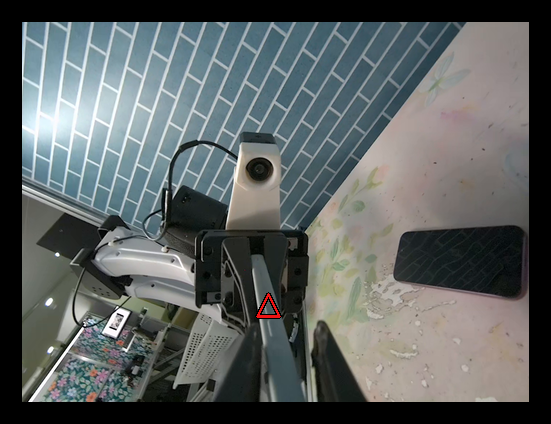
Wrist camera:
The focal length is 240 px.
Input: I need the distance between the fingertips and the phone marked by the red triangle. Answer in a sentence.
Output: Measured from the fingertips, the phone marked by the red triangle is 1.5 centimetres away.
